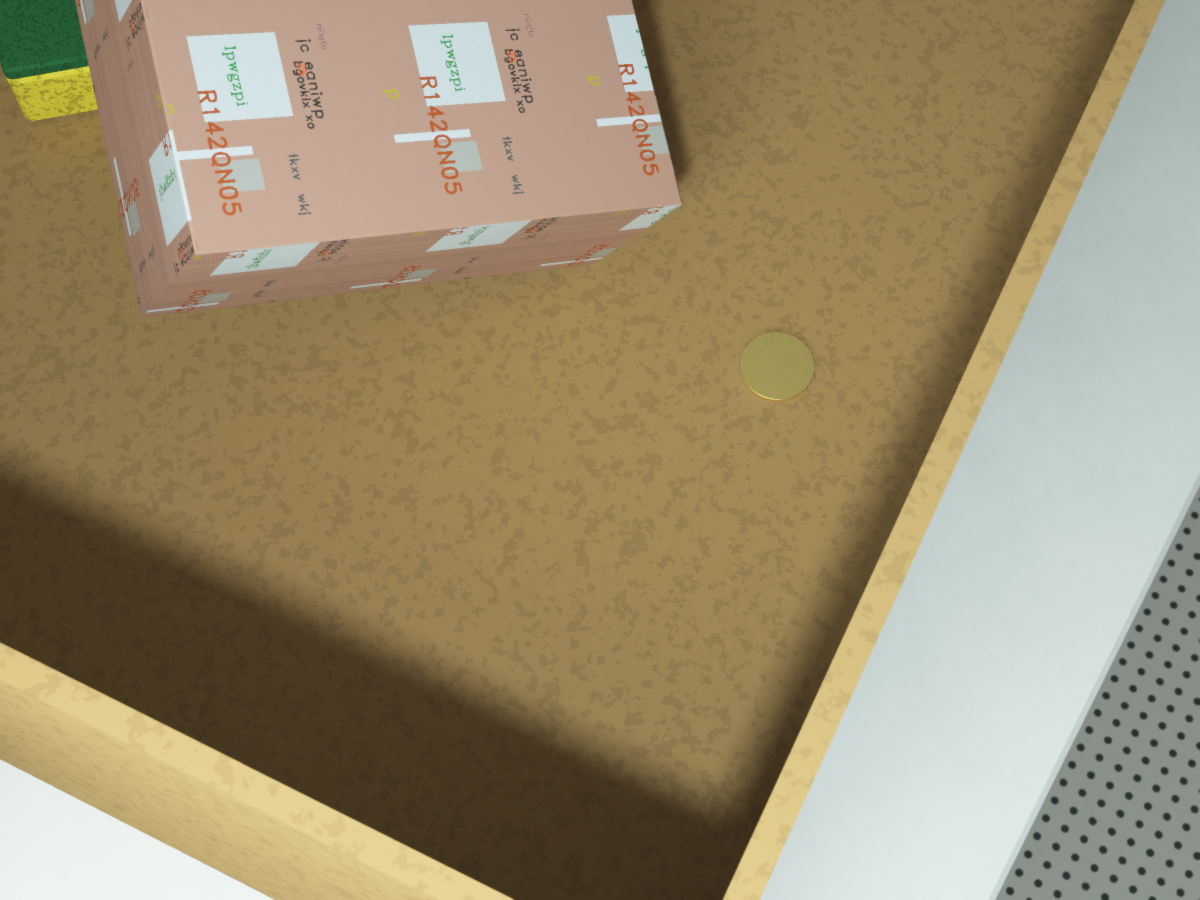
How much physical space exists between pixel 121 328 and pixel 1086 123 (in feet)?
1.060

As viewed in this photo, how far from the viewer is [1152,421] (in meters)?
0.631

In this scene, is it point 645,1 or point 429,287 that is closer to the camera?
point 429,287

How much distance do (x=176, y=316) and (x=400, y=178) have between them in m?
0.125

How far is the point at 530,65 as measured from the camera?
0.578m

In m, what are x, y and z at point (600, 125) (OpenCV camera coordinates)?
(0.000, -0.098, 0.585)

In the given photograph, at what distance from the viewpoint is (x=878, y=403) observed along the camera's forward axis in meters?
0.629

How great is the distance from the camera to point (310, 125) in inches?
21.34

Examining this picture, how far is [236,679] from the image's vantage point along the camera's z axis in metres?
0.590

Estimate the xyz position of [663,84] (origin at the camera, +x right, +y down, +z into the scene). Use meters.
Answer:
(0.022, -0.128, 0.676)

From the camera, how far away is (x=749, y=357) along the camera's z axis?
63.2cm

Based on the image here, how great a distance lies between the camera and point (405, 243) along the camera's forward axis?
0.561m

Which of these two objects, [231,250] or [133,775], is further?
[231,250]

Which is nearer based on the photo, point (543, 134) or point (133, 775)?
point (133, 775)

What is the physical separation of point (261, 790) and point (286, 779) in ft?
0.569

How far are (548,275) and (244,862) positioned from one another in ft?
0.745

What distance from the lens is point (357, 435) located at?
0.622 metres
